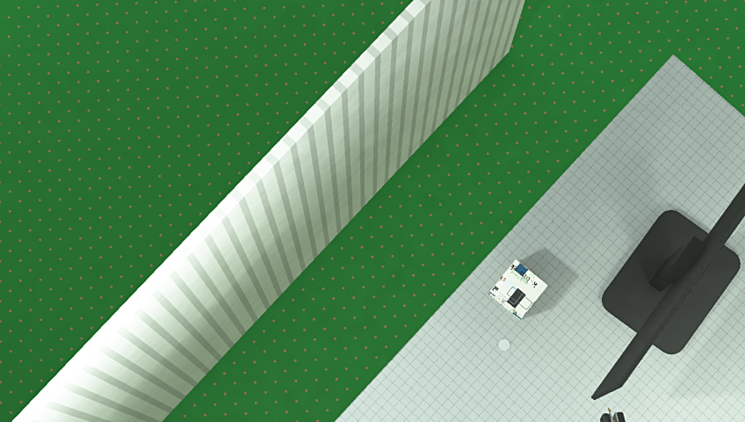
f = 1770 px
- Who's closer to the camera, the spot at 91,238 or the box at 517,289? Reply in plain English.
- For the spot at 91,238 versus the box at 517,289, closer to the camera is the box at 517,289.
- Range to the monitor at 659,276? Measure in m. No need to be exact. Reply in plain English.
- In this image, the depth of the monitor at 659,276 is roughly 3.0 m.
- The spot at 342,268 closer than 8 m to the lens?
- Yes
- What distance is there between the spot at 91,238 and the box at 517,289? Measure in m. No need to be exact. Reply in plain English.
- The distance separating the spot at 91,238 and the box at 517,289 is roughly 1.3 m.
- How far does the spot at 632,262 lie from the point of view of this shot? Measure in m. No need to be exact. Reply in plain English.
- Relative to the camera, the spot at 632,262 sits at a depth of 3.1 m.
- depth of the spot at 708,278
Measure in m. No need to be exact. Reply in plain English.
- Seen from the camera, the spot at 708,278 lies at a depth of 3.1 m.
